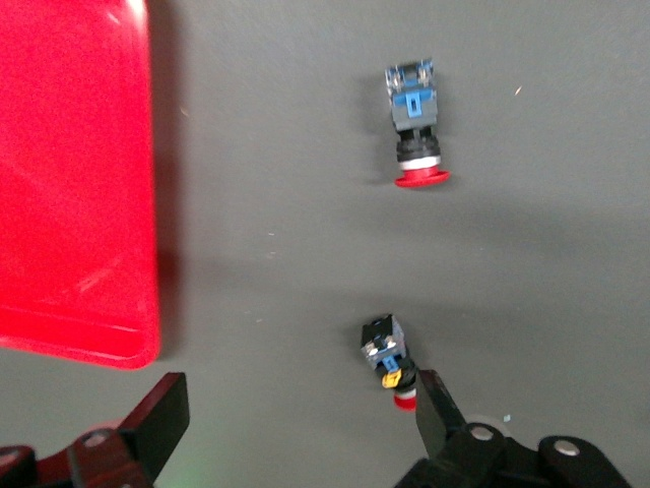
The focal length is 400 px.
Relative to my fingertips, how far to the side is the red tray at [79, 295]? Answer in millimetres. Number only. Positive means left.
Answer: 228
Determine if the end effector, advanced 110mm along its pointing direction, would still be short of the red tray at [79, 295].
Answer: yep
